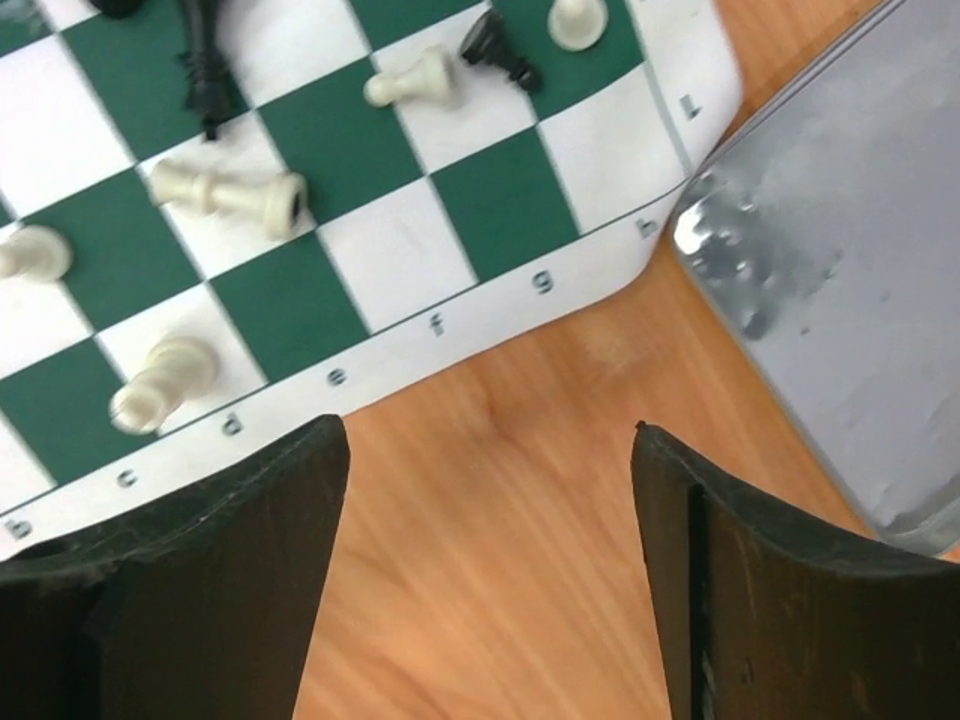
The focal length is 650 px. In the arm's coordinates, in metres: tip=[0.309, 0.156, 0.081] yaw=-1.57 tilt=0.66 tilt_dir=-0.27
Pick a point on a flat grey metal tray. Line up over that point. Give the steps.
Flat grey metal tray: pixel (933, 272)
Spot straight below the gripper: (457, 365)
Offset right in the picture ≈ 0.170 m
Offset up in the picture ≈ 0.026 m
Picture right, in the arm's axes = (cos(yaw), sin(yaw)) = (cos(-1.57), sin(-1.57)) = (0.001, -1.000)
Picture up, in the arm's axes = (-sin(yaw), cos(yaw)) = (1.000, 0.001)
Move = offset right × picture right + offset up × picture up = 0.170 × (0.001, -1.000) + 0.026 × (1.000, 0.001) = (0.026, -0.170) m
Goal = tip + move = (0.309, 0.156) + (0.026, -0.170) = (0.335, -0.014) m
Distance to move = √(0.026² + (-0.170)²) = 0.172 m
Lined up to begin with (within 0.02 m)? 0.172 ≥ 0.02, so no
